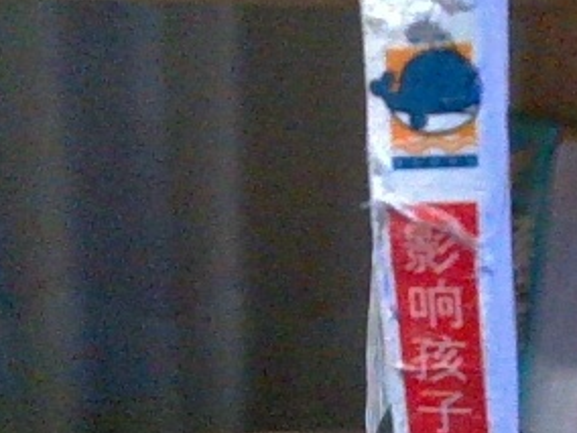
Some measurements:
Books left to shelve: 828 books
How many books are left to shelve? There are 828 books left to shelve.
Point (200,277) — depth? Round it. approximately 0.69 m
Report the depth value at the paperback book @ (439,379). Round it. approximately 0.06 m
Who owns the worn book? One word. Unknown
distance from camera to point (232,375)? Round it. approximately 0.71 m
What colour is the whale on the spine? The whale is dark blue.
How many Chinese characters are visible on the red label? Four characters
